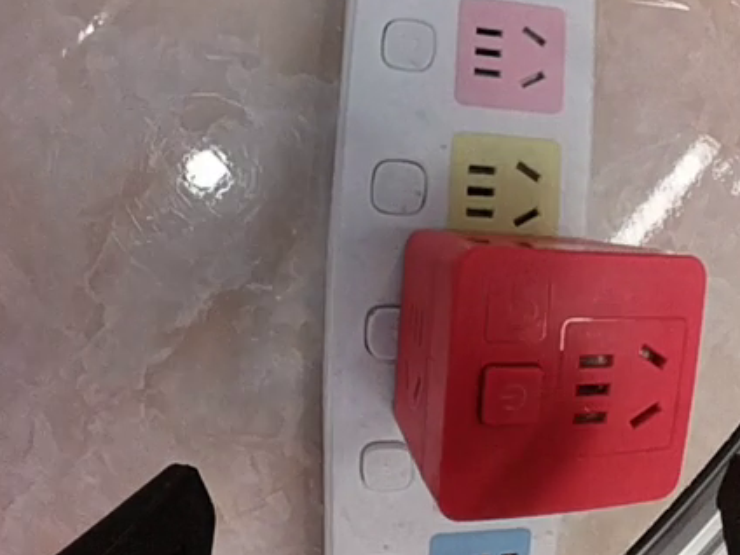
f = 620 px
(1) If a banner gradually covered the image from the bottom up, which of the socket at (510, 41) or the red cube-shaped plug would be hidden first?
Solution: the red cube-shaped plug
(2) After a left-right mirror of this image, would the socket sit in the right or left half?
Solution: left
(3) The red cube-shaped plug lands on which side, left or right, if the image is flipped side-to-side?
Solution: left
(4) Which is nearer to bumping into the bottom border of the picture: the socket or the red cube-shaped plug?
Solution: the red cube-shaped plug
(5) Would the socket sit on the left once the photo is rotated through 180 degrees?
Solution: yes
